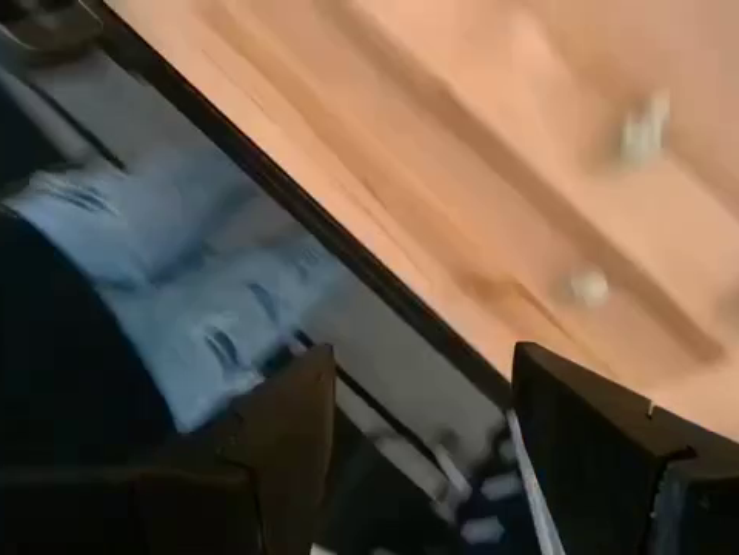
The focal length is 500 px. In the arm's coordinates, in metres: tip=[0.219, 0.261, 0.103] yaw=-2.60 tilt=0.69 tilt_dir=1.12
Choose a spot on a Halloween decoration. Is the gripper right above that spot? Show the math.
Halloween decoration: at (645, 127)
Spot straight below the gripper: (583, 169)
Error right in the picture ≈ 0.015 m
Error up in the picture ≈ 0.021 m
Picture right, in the arm's axes = (cos(yaw), sin(yaw)) = (cos(-2.60), sin(-2.60)) = (-0.857, -0.516)
Picture up, in the arm's axes = (-sin(yaw), cos(yaw)) = (0.516, -0.857)
Move = error right · picture right + error up · picture up = 0.015 · (-0.857, -0.516) + 0.021 · (0.516, -0.857) = (-0.002, -0.026) m
New position = tip + move = (0.219, 0.261) + (-0.002, -0.026) = (0.217, 0.235) m
Distance to move = √((-0.002)² + (-0.026)²) = 0.026 m
Lined up (within 0.02 m)? 0.026 ≥ 0.02, so no
